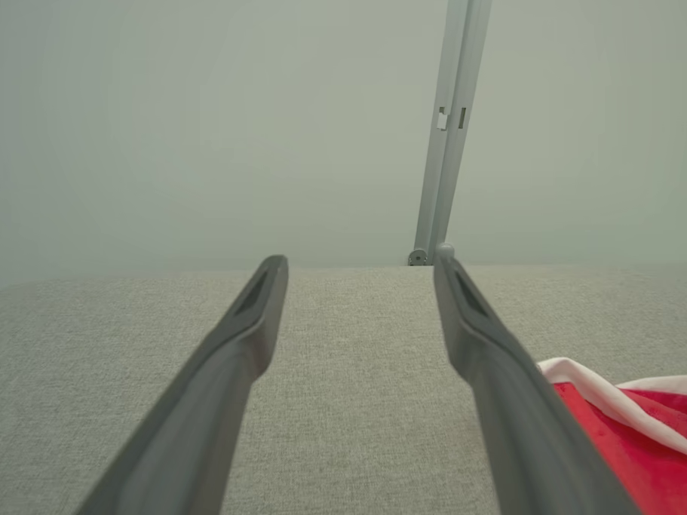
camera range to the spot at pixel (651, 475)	19.9 cm
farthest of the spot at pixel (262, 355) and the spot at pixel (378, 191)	The spot at pixel (378, 191)
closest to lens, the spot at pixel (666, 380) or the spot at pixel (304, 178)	The spot at pixel (666, 380)
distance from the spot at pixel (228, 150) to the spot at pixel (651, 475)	60.8 cm
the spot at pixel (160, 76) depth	52.9 cm
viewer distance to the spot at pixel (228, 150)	58.9 cm
